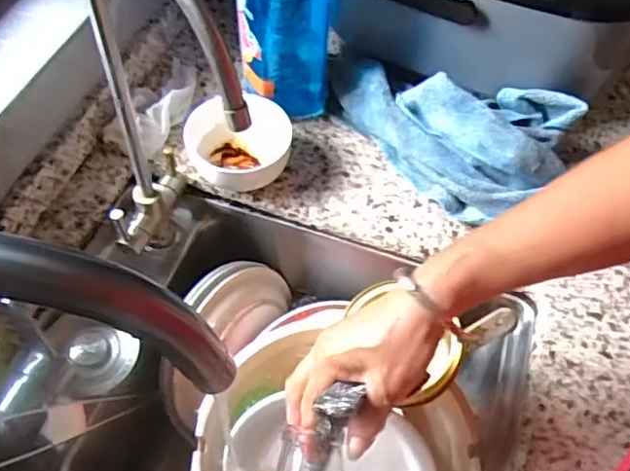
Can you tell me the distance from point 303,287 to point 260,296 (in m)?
0.078

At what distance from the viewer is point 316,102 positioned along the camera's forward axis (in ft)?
2.163

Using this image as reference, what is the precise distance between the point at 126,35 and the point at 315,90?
8.33 inches

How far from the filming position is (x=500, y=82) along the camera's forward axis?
63.7 centimetres

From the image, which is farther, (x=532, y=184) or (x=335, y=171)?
(x=335, y=171)

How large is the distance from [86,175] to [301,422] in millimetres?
361

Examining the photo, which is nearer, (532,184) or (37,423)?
(37,423)

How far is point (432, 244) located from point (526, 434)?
0.188 metres

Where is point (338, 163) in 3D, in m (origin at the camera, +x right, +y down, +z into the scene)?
(0.025, -0.077, 0.635)

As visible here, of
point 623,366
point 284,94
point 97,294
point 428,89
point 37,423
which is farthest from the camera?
point 284,94

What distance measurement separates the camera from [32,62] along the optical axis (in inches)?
21.80

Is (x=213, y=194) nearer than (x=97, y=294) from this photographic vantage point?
No

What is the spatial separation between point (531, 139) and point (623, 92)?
0.774ft

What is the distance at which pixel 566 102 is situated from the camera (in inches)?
22.98

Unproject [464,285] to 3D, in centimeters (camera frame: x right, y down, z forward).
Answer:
(9.3, 3.1, 36.9)

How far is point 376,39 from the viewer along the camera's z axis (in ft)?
2.121

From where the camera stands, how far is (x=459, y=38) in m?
0.589

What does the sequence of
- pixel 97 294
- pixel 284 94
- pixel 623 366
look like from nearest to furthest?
pixel 97 294
pixel 623 366
pixel 284 94

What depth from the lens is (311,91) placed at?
648mm

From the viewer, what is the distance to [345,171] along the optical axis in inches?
24.72

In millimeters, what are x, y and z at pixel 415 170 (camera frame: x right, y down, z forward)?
(104, -67, 617)

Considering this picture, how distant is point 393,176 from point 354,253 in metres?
0.093

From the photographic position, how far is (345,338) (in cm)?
38.6
